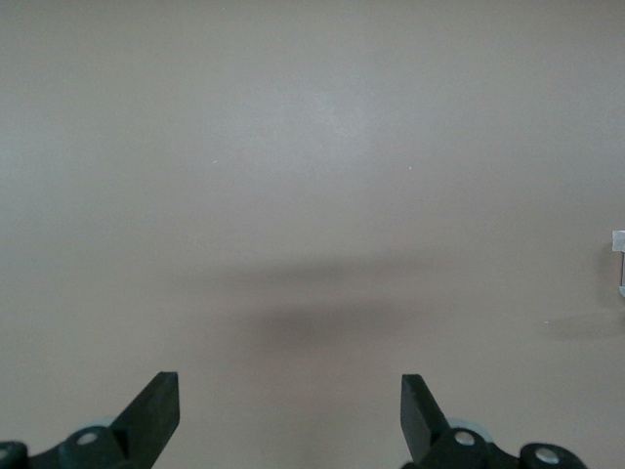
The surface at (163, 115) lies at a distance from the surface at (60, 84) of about 15.2 centimeters.
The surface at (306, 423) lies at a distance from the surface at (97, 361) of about 33.9 centimeters.
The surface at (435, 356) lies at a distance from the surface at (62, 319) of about 57.0 centimeters.
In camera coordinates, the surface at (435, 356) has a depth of 57.0 centimeters.
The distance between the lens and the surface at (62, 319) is 57.4 centimeters.
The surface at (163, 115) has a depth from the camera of 53.0 centimeters.
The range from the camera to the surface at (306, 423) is 58.9 centimeters.
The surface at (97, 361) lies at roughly 58.2 centimeters from the camera.
